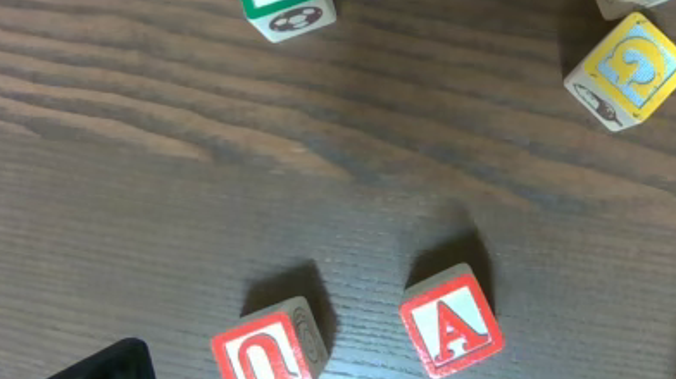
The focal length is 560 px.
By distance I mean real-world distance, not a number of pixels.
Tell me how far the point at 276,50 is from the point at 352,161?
0.185ft

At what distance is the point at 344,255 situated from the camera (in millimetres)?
234

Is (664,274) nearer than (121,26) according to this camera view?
Yes

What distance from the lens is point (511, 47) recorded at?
223mm

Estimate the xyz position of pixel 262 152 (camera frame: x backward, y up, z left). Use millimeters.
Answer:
(-240, 16, 30)

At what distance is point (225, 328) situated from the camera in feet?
0.80

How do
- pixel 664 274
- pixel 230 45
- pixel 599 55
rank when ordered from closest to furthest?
pixel 599 55 → pixel 664 274 → pixel 230 45

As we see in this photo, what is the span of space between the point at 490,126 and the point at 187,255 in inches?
5.39

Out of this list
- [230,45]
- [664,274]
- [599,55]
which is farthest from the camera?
[230,45]

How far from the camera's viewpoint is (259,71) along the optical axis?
24.1 centimetres

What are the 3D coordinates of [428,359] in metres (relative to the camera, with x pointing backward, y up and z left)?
(-0.198, -0.060, -0.033)

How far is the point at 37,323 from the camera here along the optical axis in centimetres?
25.6

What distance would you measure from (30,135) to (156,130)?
2.15 inches

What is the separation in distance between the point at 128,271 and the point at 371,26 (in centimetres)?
14.4

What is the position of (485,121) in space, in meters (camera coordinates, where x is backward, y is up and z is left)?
(-0.224, 0.028, -0.061)

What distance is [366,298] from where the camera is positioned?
232 millimetres

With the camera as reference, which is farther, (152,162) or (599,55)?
(152,162)

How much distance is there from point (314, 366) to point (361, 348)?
26mm

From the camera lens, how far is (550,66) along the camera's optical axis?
0.22m

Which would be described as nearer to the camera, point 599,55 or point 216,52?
point 599,55

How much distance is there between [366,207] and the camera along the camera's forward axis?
0.23 m

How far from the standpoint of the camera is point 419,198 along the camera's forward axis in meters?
0.23

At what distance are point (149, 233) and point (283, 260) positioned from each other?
5.8cm
